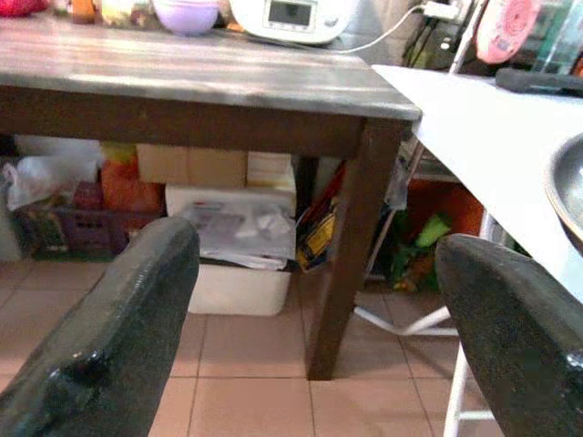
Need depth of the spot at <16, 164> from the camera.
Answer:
109.9 centimeters
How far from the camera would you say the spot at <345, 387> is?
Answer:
94.1 centimeters
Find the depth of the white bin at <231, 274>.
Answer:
96.5 centimeters
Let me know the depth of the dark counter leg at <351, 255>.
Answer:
70.8 centimeters
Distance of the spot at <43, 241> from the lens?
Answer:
117.4 centimeters
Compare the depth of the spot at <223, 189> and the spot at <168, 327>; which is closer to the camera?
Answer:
the spot at <168, 327>
